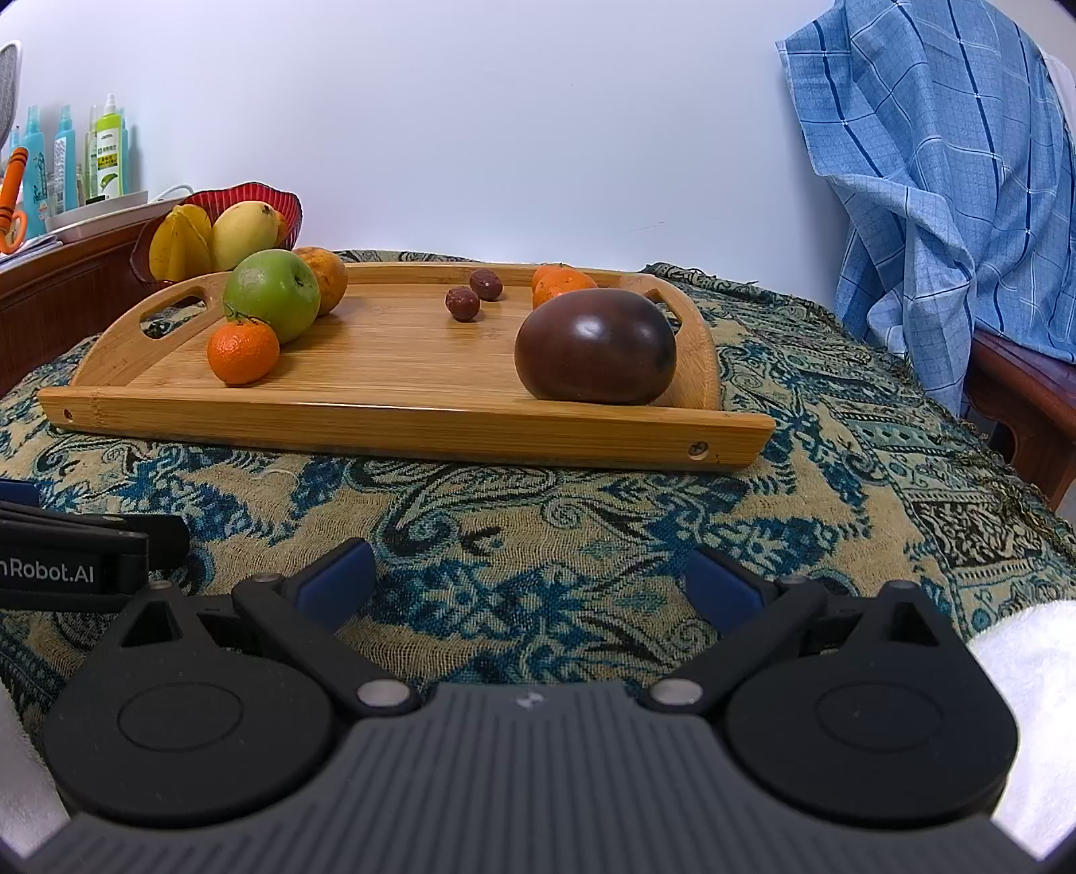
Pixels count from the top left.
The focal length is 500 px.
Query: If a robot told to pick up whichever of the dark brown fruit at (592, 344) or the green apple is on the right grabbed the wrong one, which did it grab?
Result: the green apple
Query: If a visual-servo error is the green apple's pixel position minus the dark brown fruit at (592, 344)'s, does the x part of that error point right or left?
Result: left
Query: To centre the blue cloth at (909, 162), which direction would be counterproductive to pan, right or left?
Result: left
